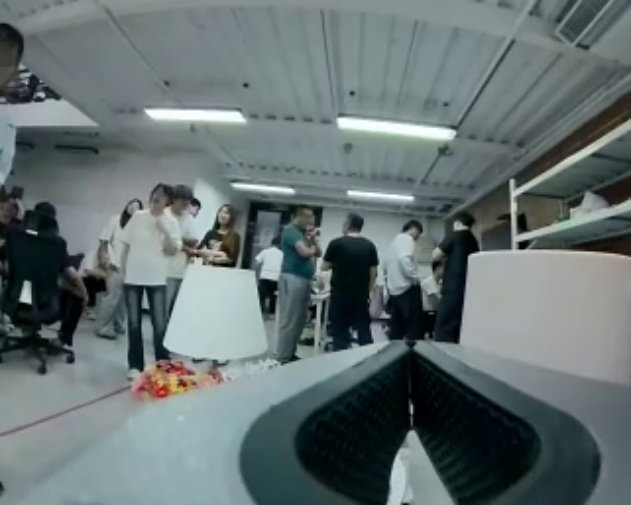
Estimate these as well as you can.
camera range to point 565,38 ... 1.21 metres
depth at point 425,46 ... 2.03 metres
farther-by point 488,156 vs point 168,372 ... 3.33 metres
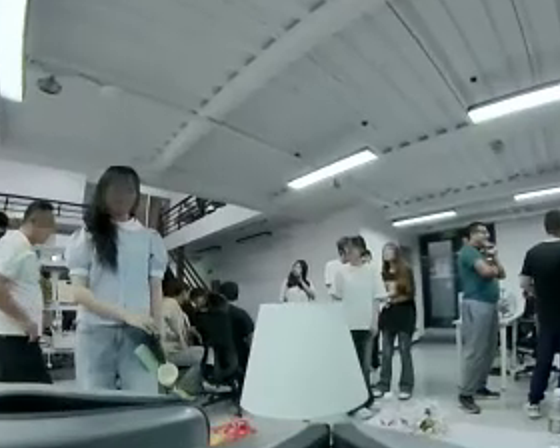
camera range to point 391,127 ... 3.33 metres
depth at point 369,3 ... 1.63 metres
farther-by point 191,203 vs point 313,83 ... 4.13 metres
